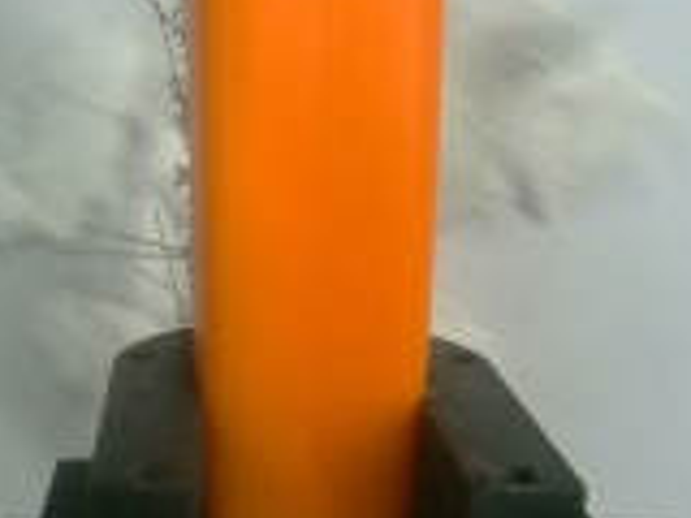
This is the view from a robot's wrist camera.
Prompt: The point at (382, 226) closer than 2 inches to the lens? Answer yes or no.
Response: no

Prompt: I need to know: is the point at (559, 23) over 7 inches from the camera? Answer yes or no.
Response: yes

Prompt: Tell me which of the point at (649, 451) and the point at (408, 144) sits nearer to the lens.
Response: the point at (408, 144)

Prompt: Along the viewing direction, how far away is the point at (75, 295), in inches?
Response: 8.8 inches

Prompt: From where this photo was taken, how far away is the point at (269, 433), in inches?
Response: 3.4 inches

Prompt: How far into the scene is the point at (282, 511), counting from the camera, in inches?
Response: 3.5 inches

